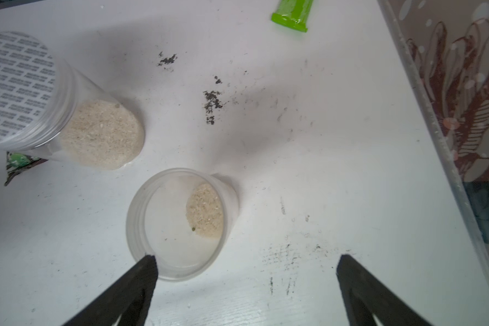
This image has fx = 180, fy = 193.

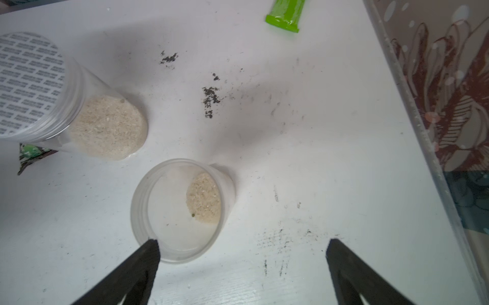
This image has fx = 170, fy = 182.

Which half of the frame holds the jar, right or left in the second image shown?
left

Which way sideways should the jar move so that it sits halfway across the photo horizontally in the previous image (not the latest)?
right

